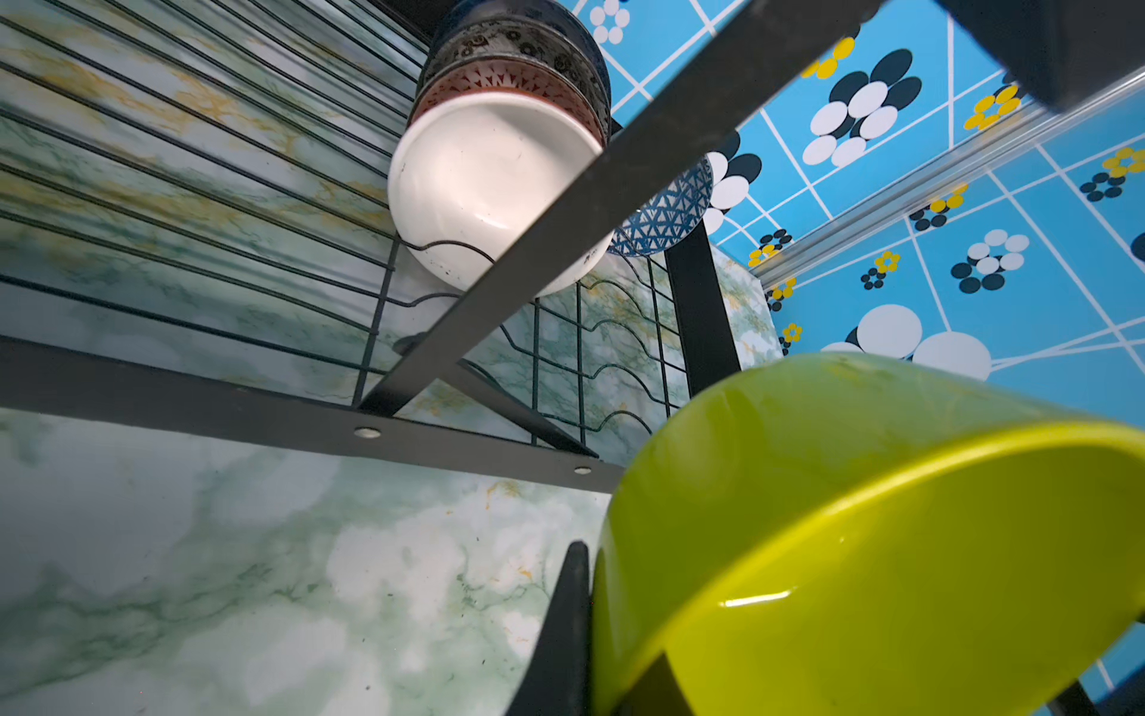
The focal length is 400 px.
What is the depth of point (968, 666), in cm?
9.7
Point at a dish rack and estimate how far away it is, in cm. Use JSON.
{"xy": [224, 302], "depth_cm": 17.2}
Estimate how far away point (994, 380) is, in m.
0.480
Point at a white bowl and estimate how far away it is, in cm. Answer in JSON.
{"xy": [491, 155], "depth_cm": 23.2}
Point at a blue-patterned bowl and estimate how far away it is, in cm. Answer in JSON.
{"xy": [665, 219], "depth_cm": 37.0}
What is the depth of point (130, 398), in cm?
11.0
